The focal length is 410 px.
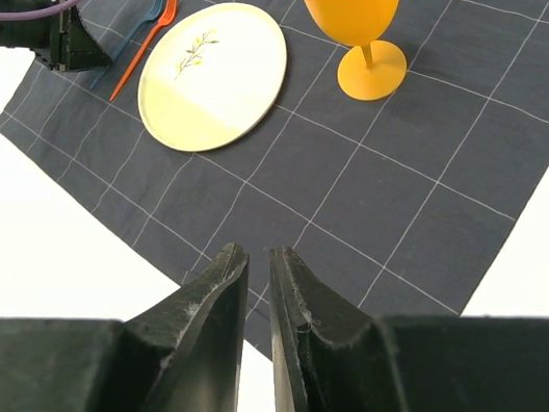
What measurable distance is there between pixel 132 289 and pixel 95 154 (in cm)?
20.4

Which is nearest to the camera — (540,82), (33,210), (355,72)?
(540,82)

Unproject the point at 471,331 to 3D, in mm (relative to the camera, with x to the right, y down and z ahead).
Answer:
(16, 10, 33)

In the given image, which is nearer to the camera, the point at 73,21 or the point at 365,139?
the point at 365,139

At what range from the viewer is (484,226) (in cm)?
37.3

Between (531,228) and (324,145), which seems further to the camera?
(324,145)

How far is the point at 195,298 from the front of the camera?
0.089 meters

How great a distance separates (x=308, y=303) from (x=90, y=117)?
1.912 ft

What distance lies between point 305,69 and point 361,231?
206 millimetres

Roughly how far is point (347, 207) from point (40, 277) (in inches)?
16.45

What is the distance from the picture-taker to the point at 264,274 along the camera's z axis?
430mm

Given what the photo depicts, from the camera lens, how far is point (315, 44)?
19.04 inches

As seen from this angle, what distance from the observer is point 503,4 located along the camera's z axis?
0.420 meters

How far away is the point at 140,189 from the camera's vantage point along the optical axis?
0.515 metres

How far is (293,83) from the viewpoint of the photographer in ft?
1.572

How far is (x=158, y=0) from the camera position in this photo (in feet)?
1.943

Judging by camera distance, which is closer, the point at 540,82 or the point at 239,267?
the point at 239,267

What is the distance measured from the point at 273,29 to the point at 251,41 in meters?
0.032

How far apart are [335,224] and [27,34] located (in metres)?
0.421

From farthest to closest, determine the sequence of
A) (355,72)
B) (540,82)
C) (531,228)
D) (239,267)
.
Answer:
(355,72), (540,82), (531,228), (239,267)

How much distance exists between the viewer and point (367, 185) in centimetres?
41.9

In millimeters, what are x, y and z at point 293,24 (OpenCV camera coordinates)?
(24, -225, 502)

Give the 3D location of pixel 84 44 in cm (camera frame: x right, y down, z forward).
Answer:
(-25.4, -21.6, 53.3)
